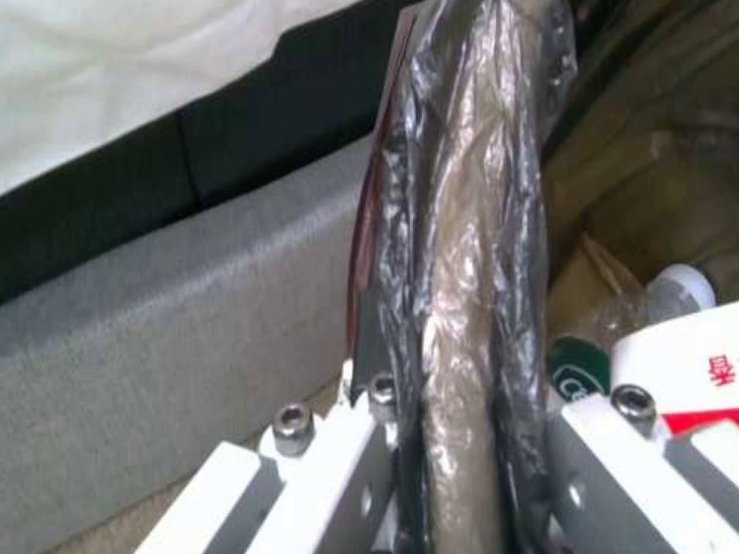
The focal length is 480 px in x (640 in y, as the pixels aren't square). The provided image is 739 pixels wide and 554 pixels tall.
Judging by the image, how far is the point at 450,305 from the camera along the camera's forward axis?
0.102 metres

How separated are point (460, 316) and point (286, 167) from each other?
0.965 ft

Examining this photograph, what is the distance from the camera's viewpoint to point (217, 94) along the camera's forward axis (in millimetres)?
319

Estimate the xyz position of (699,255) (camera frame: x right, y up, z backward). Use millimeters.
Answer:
(172, 8, -242)

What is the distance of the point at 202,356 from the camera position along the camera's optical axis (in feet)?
1.238

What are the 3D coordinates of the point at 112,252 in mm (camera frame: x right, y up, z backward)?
(-178, 13, -339)

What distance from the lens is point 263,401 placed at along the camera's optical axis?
0.456m

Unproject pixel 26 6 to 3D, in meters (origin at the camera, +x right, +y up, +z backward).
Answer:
(-0.137, 0.081, -0.192)

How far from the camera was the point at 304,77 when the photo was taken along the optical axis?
0.342 meters

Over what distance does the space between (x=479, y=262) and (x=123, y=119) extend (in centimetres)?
22.7

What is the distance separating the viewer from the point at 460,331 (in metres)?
0.101

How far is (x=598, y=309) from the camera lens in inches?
9.93

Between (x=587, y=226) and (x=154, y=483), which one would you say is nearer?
(x=587, y=226)

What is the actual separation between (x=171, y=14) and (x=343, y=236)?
7.46 inches

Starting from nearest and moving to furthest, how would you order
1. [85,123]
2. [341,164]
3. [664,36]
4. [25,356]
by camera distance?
1. [664,36]
2. [85,123]
3. [25,356]
4. [341,164]

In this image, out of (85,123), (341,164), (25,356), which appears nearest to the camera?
(85,123)

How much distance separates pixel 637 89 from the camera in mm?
199

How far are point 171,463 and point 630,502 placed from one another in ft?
1.391

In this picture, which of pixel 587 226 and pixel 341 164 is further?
pixel 341 164

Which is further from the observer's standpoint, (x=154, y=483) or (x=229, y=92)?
(x=154, y=483)

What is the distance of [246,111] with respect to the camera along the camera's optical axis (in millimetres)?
336

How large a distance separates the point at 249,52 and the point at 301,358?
0.766ft

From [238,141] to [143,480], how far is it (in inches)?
9.33
